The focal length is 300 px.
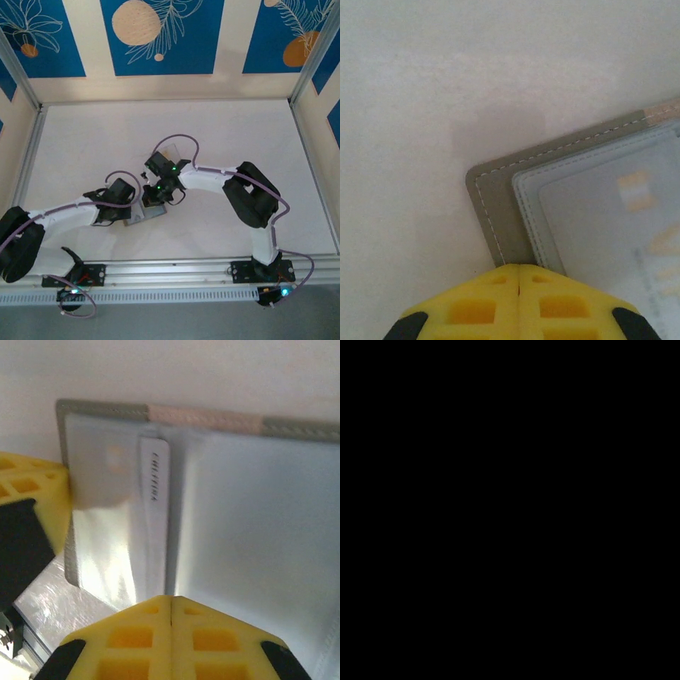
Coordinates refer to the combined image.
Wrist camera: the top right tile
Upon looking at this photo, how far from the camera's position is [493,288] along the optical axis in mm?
73

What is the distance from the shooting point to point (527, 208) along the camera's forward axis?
88 mm

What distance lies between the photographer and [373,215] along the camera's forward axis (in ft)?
0.30

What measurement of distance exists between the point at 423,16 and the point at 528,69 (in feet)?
0.11

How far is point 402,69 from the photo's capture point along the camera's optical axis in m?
0.09

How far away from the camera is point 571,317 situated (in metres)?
0.07

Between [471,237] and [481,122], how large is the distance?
3.6 centimetres

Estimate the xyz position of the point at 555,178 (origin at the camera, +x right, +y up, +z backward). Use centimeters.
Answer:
(1.3, -0.3, -8.8)

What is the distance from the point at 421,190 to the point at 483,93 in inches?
1.39

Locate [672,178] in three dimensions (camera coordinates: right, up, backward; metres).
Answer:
(0.049, -0.002, -0.088)

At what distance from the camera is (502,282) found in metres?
0.08

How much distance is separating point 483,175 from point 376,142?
1.33 inches

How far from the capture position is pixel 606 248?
88 millimetres

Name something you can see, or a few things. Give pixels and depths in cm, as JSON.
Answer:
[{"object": "card holder", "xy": [491, 208], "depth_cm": 9.3}, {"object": "pale card", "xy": [628, 244], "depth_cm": 8.8}, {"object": "white desk", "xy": [387, 100], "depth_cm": 8.9}]

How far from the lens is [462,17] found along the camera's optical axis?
0.09 m
